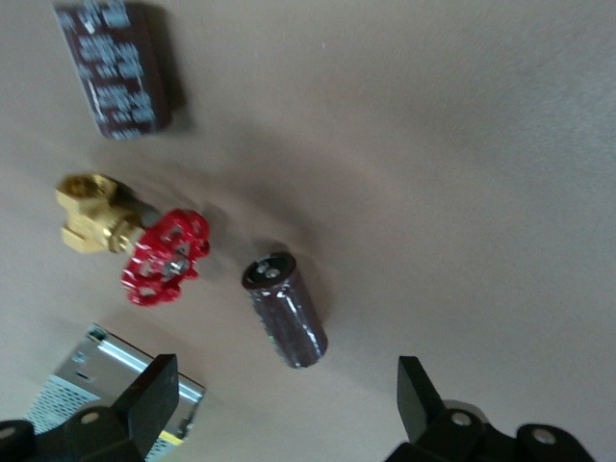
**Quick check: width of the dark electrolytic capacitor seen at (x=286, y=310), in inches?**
About 1.1 inches.

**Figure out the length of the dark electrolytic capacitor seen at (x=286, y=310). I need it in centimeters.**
About 6.5 centimeters.

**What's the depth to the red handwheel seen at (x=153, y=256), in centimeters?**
About 16.0 centimeters.

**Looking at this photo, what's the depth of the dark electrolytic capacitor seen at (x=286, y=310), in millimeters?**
About 185 millimeters.

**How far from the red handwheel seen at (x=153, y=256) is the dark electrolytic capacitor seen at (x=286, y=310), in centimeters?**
About 6.7 centimeters.

